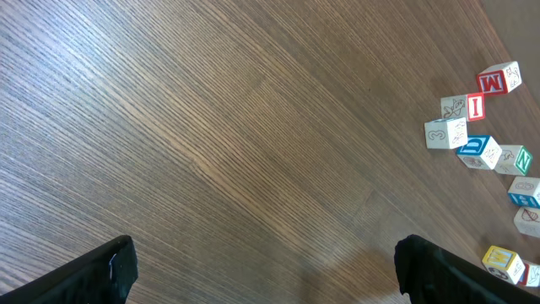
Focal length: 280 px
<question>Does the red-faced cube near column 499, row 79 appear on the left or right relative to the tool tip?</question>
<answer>Right.</answer>
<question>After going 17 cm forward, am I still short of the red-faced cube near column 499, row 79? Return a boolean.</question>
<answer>true</answer>
